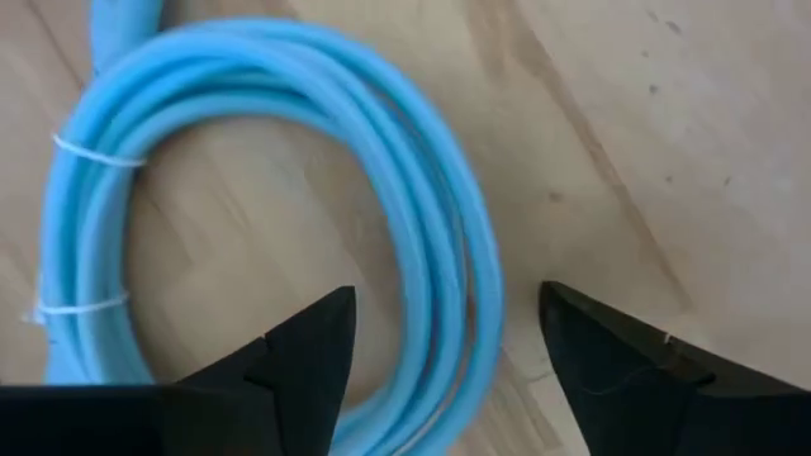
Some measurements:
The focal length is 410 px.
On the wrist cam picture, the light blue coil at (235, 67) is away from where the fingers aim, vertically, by 5.8 cm up.
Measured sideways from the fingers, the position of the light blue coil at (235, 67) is 5.0 cm to the left.
